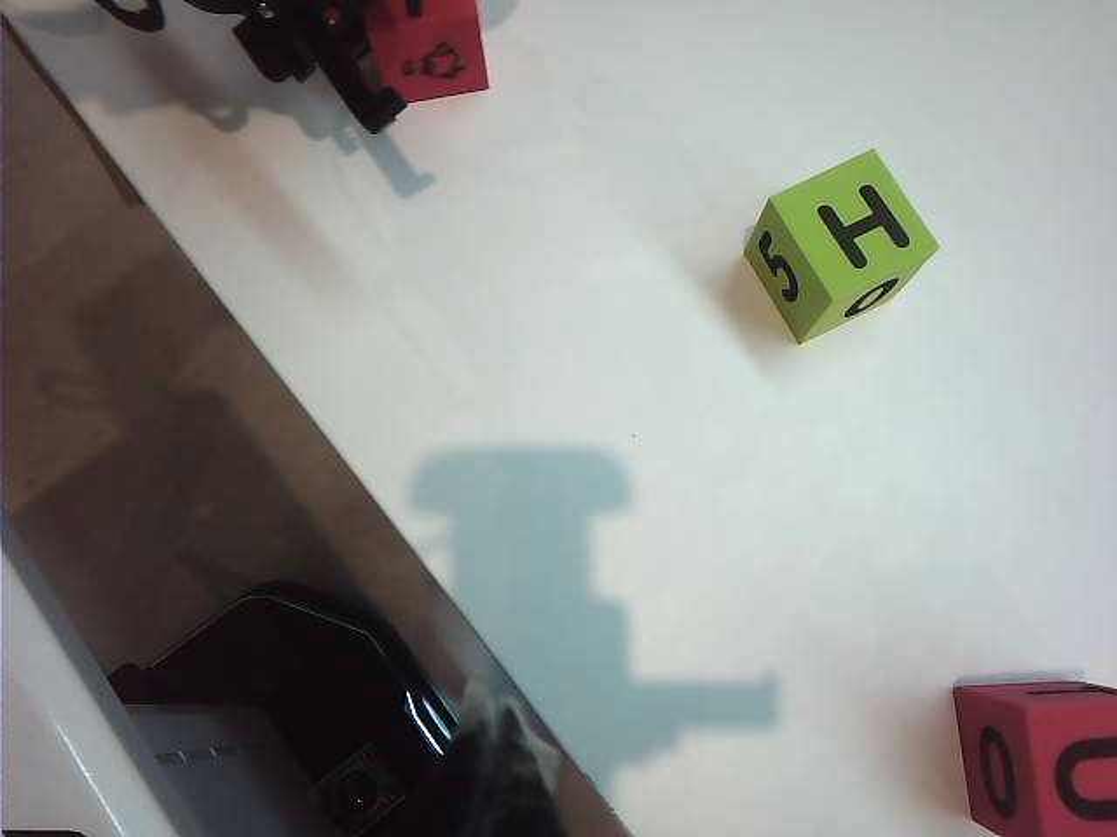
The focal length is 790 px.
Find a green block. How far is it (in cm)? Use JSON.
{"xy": [835, 244], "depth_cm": 31.8}
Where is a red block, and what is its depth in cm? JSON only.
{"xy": [428, 53], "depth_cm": 36.5}
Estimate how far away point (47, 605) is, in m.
0.347
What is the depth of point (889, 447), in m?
0.348
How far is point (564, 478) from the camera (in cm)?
34.4
